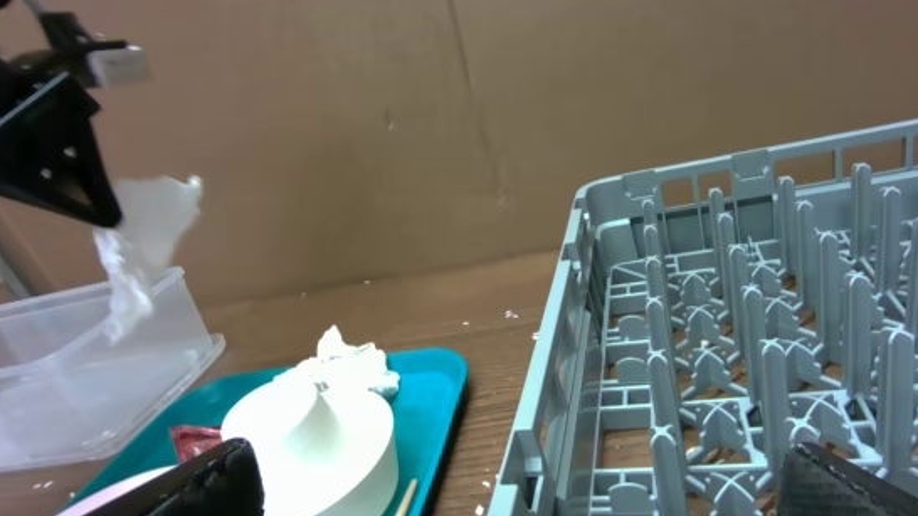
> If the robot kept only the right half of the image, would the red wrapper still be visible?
No.
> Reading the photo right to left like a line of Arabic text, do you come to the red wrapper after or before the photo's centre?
After.
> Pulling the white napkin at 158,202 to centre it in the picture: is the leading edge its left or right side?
Right.
